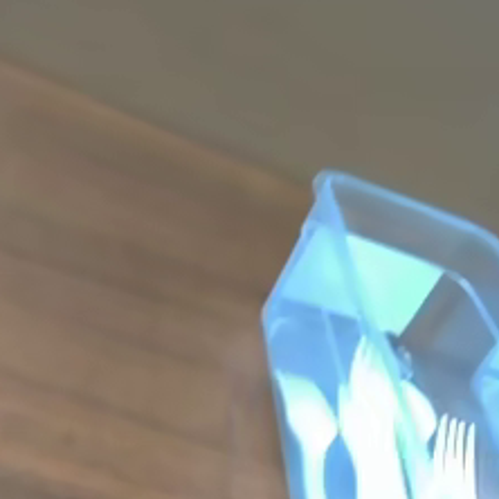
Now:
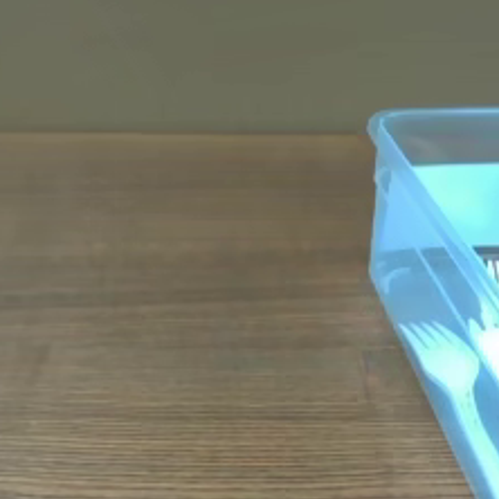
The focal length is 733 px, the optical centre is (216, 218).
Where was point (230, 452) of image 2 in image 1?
[86, 439]
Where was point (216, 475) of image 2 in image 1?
[67, 457]
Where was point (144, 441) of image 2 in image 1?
[6, 401]
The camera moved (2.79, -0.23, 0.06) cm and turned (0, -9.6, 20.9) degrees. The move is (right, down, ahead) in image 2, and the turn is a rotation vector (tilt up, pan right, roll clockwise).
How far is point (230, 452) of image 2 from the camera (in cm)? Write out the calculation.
Match in image 1: (86, 439)
Lens distortion: small
Without the rotation = (86, 439) rotated by (0, 9.6, -20.9) degrees = (294, 447)
Parallax in x = 294 - 230 = 64 px
Pixels from centre = 294 - 216 = 78 px
Depth = (focal length * move right - pixels from centre * move ahead) / parallax = (733 * 2.79 - 78 * 0.06) / 64 = (2045.07 - 4.68) / 64 = 2040.39 / 64 = 31.9 cm
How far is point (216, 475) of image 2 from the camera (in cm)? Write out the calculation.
Match in image 1: (67, 457)
Lens distortion: small
Without the rotation = (67, 457) rotated by (0, 9.6, -20.9) degrees = (283, 470)
Parallax in x = 283 - 216 = 67 px
Pixels from centre = 283 - 216 = 67 px
Depth = (focal length * move right - pixels from centre * move ahead) / parallax = (733 * 2.79 - 67 * 0.06) / 67 = (2045.07 - 4.02) / 67 = 2041.05 / 67 = 30.5 cm
